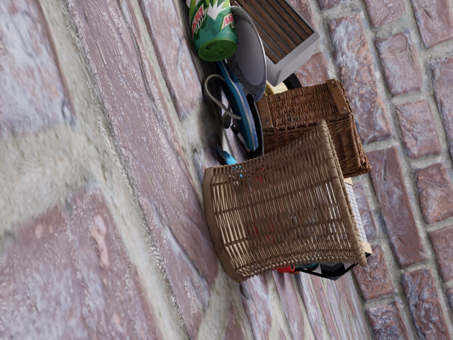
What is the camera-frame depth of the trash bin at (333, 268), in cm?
133.0
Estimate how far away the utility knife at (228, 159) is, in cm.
93.9
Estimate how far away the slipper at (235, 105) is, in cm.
95.8
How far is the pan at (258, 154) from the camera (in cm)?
101.1
